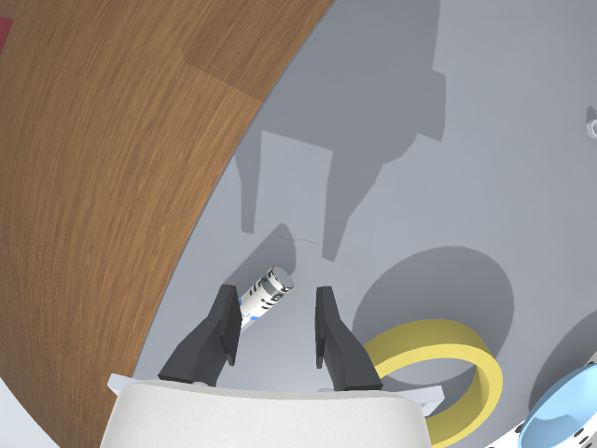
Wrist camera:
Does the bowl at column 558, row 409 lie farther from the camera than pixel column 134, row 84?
No.
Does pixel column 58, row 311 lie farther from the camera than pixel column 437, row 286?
Yes.
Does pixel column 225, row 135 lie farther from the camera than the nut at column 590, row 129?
Yes.
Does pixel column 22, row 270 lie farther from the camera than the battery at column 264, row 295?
Yes.
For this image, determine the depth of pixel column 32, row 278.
About 46.4 inches.
